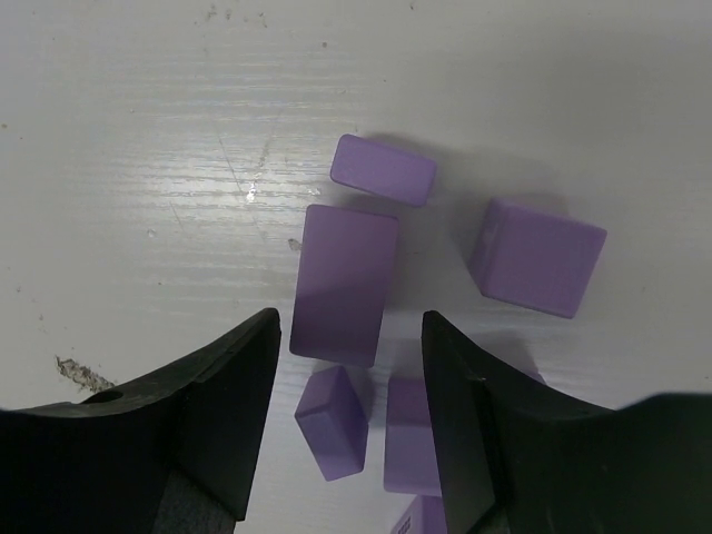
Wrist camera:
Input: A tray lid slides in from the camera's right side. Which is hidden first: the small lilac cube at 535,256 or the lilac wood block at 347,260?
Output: the small lilac cube
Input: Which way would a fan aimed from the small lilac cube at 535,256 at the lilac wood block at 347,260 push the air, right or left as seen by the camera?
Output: left
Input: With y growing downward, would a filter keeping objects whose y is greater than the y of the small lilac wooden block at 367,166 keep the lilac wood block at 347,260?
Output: yes
